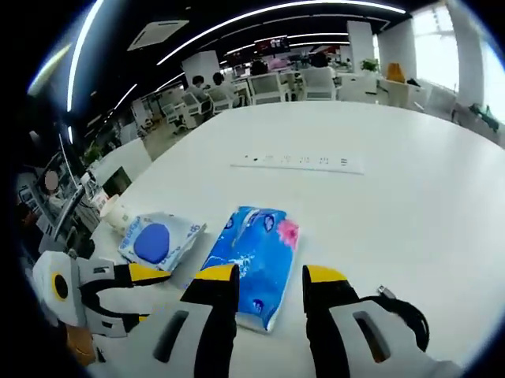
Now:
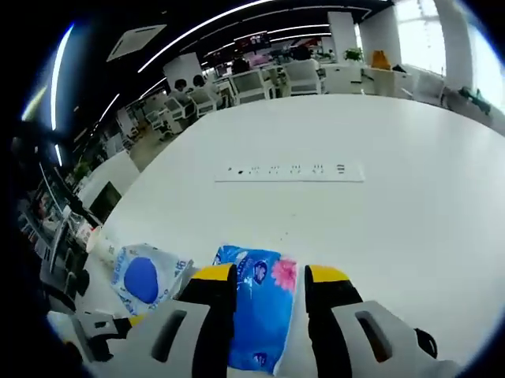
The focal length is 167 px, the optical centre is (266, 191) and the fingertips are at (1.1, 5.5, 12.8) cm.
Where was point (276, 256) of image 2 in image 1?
[282, 214]
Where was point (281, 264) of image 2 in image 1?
[285, 225]
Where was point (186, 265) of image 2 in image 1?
[200, 229]
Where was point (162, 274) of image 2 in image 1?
[176, 236]
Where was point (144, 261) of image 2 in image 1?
[157, 227]
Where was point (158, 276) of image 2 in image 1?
[170, 239]
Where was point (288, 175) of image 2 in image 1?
[297, 164]
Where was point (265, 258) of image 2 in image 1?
[273, 214]
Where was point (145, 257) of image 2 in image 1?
[160, 223]
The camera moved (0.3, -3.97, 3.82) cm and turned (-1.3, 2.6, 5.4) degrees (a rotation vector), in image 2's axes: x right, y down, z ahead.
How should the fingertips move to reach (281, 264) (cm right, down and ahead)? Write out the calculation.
In image 1: (285, 225)
Lens distortion: too large to triangulate
Estimated depth: about 13.8 cm
Right of the camera: about 1.3 cm
Down from the camera: about 6.5 cm
From the fingertips = (right, down, depth) - fingertips = (1.3, 6.5, 13.8) - (1.1, 5.5, 12.8) = (0.2, 1.0, 1.0) cm
Is that point where the fingertips would close? maybe
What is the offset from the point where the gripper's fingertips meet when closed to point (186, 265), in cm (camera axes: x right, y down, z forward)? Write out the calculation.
In image 1: (200, 229)
Lens distortion: too large to triangulate
Estimated depth: about 18.9 cm
Right of the camera: about -10.7 cm
Down from the camera: about 10.0 cm
From the fingertips = (right, down, depth) - fingertips = (-10.7, 10.0, 18.9) - (1.1, 5.5, 12.8) = (-11.8, 4.5, 6.1) cm
Is that point where the fingertips would close? no
